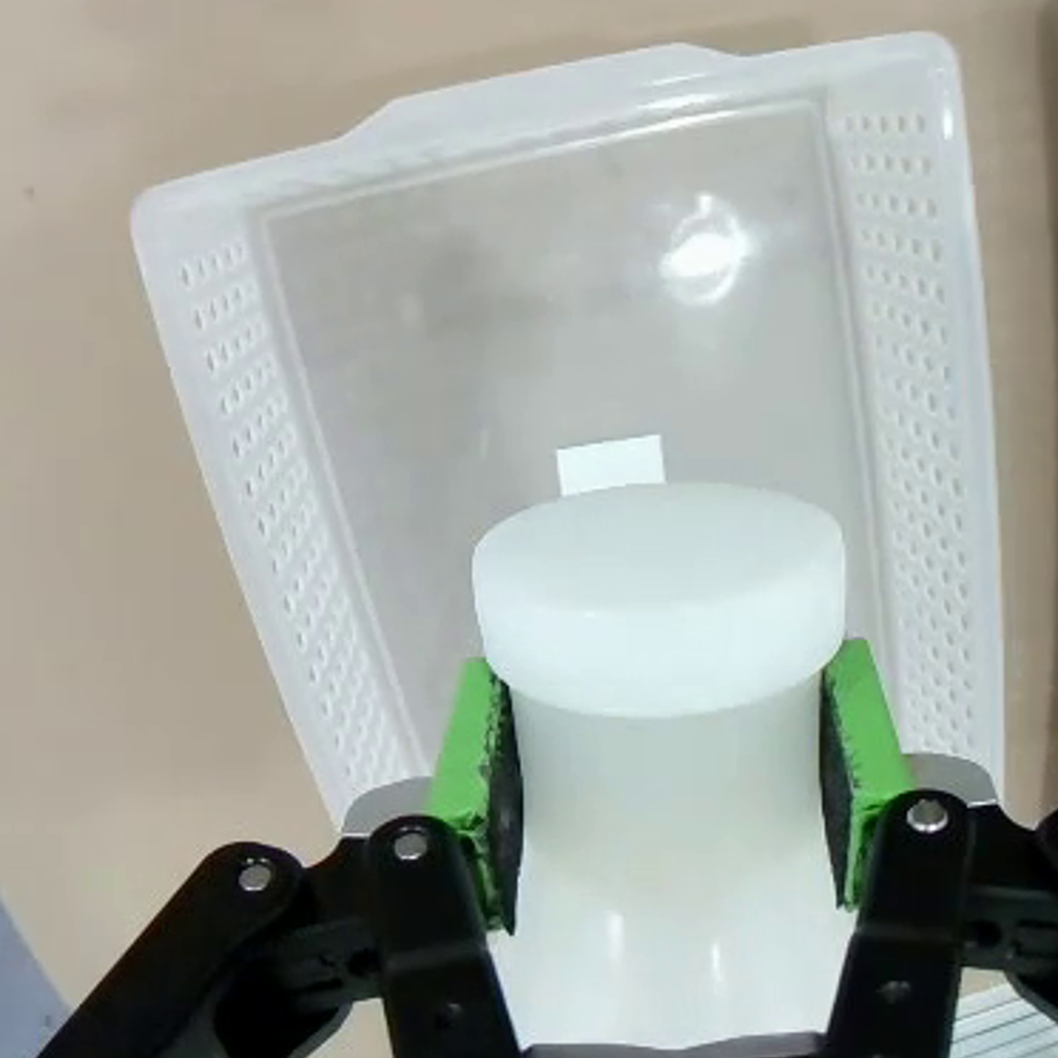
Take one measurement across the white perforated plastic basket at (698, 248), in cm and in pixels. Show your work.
Real span ≈ 21.3 cm
Edges: (198, 447), (987, 403)
Span in pixels = √((987 − 198)² + (447 − 403)²) = 790 px
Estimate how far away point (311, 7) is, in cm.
28.8
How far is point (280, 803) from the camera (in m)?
0.368
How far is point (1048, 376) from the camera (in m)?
0.356
